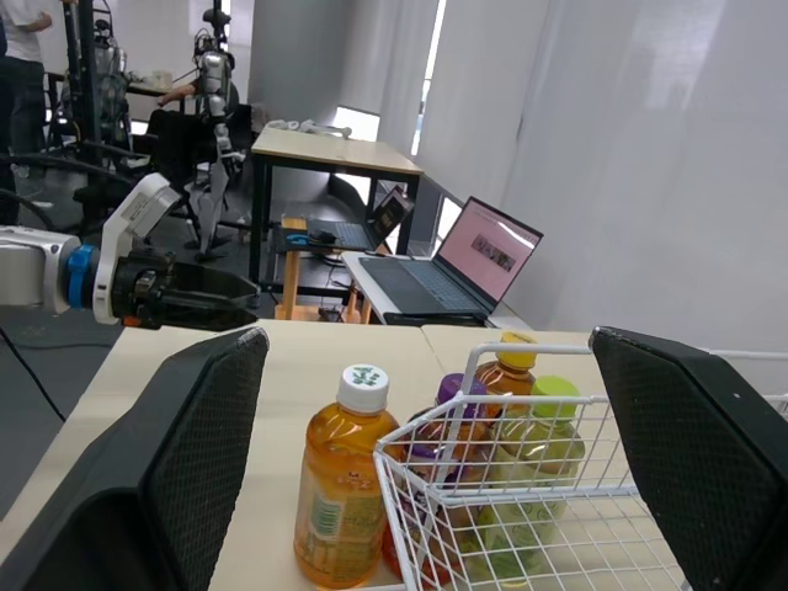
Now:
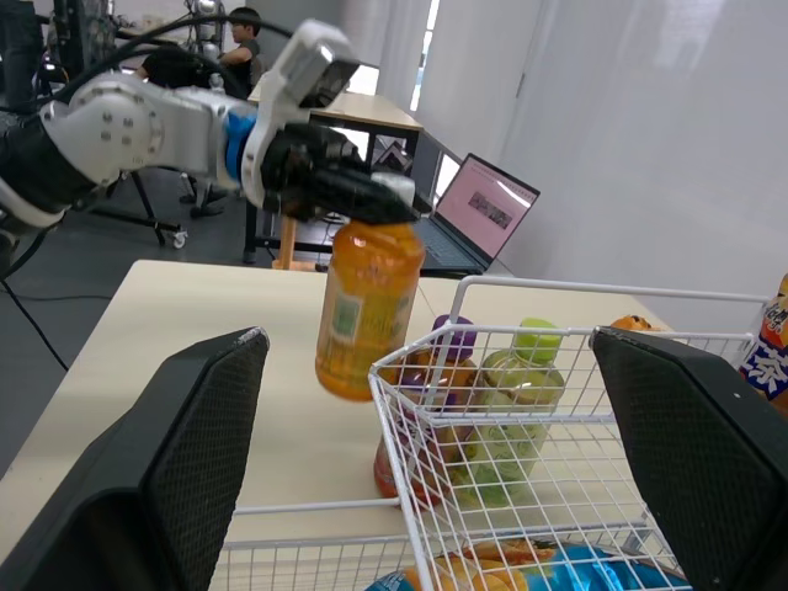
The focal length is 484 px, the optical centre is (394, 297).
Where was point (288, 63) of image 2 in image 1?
moved
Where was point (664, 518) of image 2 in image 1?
on the gripper
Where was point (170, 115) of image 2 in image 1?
moved
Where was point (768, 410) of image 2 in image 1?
on the gripper
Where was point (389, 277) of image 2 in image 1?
moved
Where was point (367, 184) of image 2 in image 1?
moved
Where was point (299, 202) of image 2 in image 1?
moved
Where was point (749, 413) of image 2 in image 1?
on the gripper
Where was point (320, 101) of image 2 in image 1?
moved
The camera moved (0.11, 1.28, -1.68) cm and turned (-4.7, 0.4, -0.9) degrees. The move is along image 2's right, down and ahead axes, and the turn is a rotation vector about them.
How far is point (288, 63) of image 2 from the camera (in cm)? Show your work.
In image 1: it moved, so can't triangulate
Depth: about 26.9 cm
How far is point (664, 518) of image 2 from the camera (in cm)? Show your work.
In image 1: it moves with the camera, so can't triangulate
Depth: about 7.7 cm
